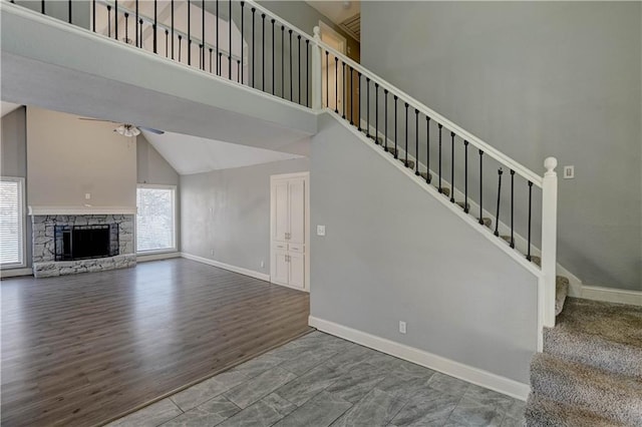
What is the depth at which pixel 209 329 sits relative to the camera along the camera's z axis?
4012 mm

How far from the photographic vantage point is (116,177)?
820 cm

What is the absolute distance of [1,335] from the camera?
12.5 ft

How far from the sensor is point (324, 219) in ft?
12.6

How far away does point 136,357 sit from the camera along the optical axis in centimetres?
326

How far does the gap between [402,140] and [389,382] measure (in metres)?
3.06

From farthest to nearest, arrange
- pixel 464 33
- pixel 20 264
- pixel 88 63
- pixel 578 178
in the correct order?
1. pixel 20 264
2. pixel 464 33
3. pixel 578 178
4. pixel 88 63

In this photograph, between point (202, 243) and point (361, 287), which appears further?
point (202, 243)

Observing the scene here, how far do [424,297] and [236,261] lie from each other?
562 cm

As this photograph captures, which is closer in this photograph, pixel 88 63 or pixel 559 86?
pixel 88 63

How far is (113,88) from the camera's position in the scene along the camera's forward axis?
230cm

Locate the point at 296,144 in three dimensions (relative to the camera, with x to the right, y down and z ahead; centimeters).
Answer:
(-34, -96, 427)

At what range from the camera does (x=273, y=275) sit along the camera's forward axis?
660 cm

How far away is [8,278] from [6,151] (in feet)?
9.20

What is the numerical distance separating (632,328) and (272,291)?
194 inches

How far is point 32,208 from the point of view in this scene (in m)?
6.95

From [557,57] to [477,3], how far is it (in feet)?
3.92

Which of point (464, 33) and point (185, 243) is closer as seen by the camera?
point (464, 33)

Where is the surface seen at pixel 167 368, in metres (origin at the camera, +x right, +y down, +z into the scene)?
(-1.52, 1.53, 3.03)

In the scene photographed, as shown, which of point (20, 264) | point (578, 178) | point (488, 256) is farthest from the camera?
point (20, 264)

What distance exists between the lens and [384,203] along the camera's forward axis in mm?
3268

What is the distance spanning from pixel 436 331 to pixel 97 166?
878 centimetres

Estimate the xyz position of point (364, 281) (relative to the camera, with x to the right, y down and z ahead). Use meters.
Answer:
(0.49, 0.76, 3.45)
